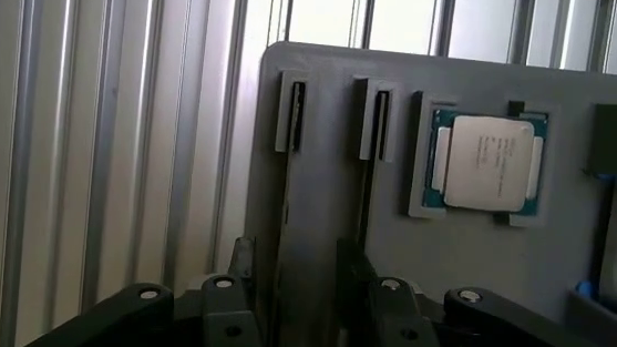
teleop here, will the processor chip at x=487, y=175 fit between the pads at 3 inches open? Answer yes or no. Yes.
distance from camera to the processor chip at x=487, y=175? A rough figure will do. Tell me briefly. Maybe 8 inches.
